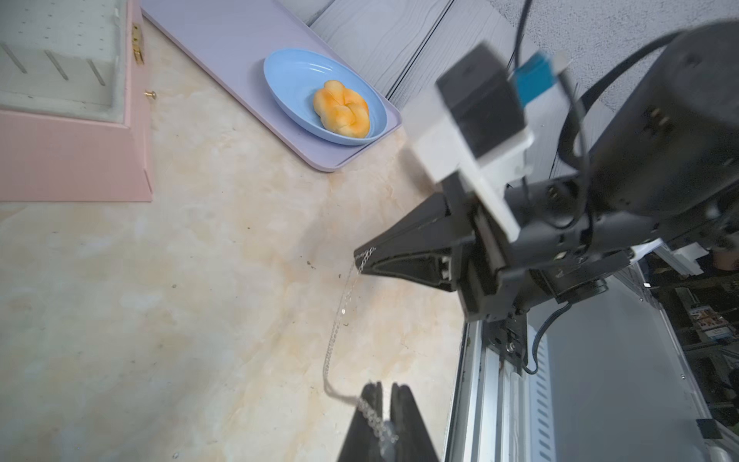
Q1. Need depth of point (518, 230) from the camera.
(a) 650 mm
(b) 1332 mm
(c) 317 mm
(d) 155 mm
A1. d

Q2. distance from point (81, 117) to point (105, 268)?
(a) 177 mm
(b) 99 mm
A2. b

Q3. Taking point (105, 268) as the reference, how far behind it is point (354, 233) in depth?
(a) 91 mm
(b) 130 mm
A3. b

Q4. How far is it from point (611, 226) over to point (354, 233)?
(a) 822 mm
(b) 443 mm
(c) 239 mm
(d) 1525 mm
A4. c

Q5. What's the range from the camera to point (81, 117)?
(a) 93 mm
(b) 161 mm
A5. b

